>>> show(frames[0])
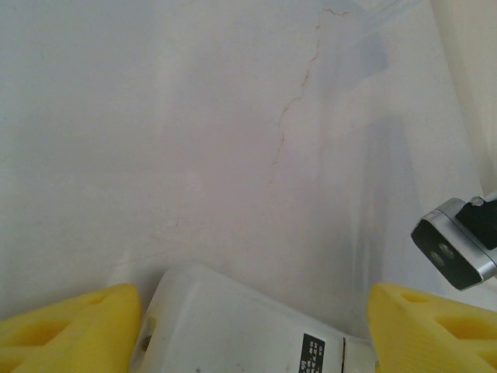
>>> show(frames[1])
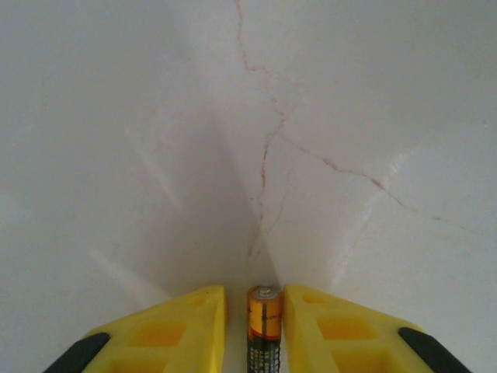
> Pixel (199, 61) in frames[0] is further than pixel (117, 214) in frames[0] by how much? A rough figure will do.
Approximately 4 cm.
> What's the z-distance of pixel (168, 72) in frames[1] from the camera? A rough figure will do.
Approximately 8 cm.
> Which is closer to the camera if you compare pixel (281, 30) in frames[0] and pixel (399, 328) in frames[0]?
Pixel (399, 328) in frames[0].
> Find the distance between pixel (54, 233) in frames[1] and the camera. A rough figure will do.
Approximately 9 cm.
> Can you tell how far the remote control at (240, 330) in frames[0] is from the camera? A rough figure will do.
Approximately 11 cm.
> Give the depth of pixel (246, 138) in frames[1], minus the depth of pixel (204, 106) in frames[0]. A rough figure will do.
-6 cm.
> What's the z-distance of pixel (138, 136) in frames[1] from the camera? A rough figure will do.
Approximately 9 cm.
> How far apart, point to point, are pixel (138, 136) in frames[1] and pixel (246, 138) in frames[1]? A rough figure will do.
Approximately 3 cm.
